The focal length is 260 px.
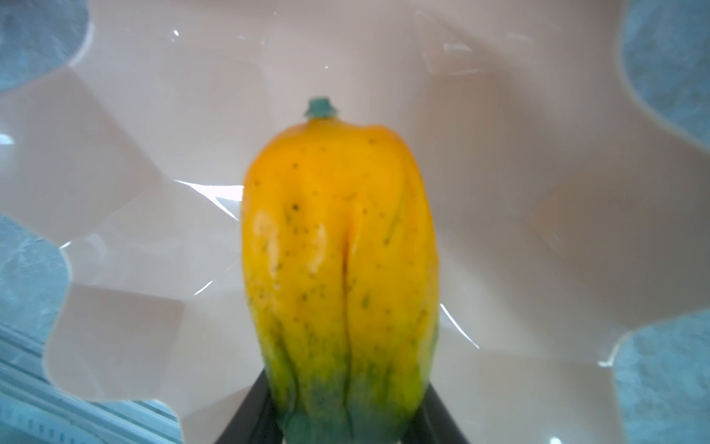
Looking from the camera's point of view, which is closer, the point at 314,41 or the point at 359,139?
the point at 359,139

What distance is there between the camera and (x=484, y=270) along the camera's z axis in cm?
13.0

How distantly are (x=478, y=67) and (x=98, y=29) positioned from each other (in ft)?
0.40

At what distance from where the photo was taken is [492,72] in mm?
88

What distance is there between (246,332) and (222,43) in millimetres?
142

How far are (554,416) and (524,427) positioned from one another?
1.4 centimetres

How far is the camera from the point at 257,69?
9.9 centimetres

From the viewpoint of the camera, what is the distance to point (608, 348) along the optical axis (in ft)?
0.35

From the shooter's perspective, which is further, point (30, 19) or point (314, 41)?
point (30, 19)

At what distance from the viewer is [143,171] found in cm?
11.1

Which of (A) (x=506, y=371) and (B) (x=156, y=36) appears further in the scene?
(A) (x=506, y=371)

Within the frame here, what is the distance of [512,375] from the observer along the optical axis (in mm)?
129

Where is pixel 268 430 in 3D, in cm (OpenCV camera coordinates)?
(-2.2, 5.0, 6.6)

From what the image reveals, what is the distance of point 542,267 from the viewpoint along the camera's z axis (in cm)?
11.4

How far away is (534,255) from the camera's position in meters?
0.12

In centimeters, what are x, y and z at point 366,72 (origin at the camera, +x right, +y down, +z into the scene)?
(0.4, -5.3, 9.8)

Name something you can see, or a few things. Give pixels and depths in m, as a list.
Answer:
- papaya [338,248]: 0.058 m

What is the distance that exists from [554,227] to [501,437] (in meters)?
0.10
